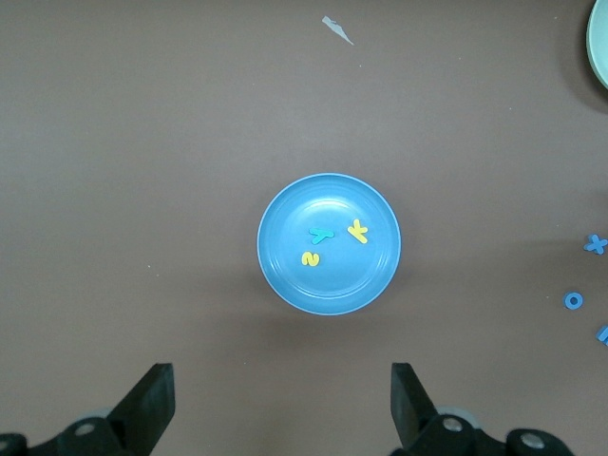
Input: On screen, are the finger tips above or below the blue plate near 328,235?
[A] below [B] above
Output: [A] below
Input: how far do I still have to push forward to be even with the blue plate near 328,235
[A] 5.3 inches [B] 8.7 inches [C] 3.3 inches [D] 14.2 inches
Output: [D] 14.2 inches
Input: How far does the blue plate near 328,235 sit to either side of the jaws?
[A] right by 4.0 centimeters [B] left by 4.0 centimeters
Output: [A] right by 4.0 centimeters
